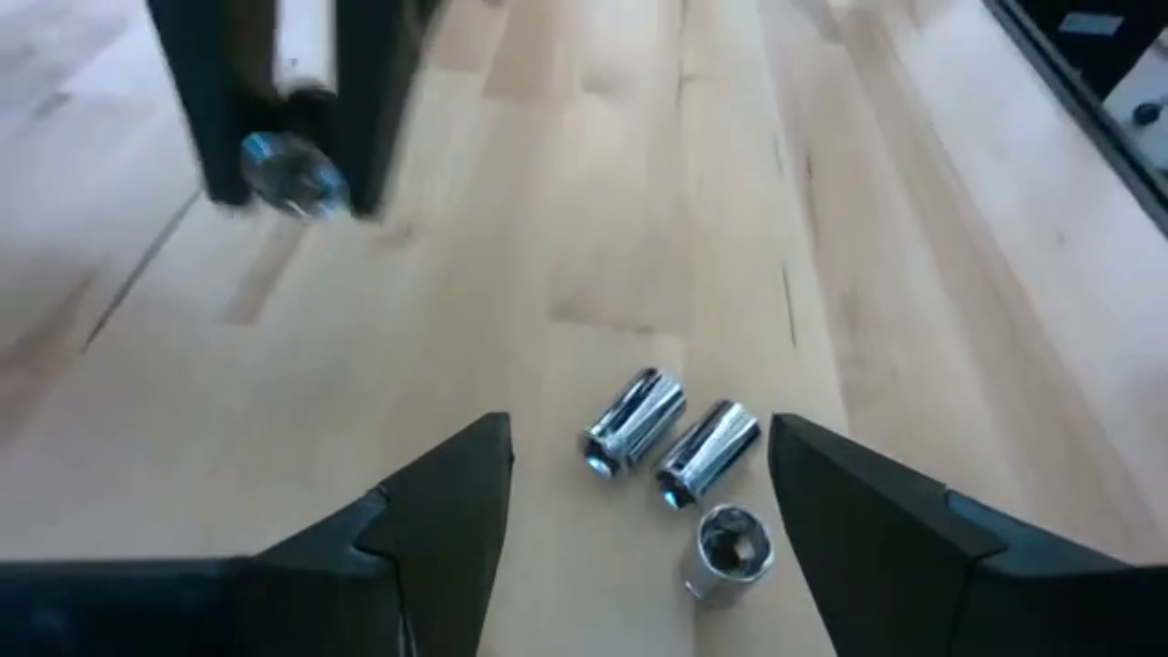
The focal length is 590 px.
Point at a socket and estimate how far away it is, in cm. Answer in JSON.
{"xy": [292, 174], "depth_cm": 10.6}
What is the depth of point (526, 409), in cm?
16.6
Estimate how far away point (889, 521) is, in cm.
7.1
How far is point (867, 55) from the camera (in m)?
0.303
